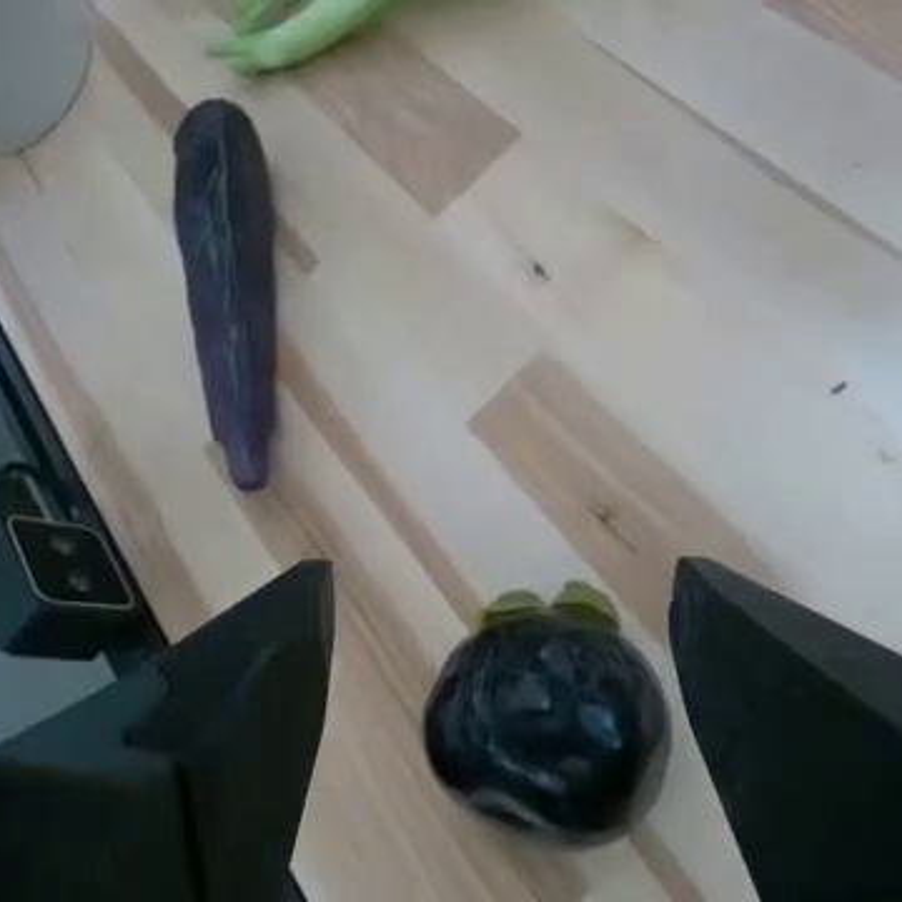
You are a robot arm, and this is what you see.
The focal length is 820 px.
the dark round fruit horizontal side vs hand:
right
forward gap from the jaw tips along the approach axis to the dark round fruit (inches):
3
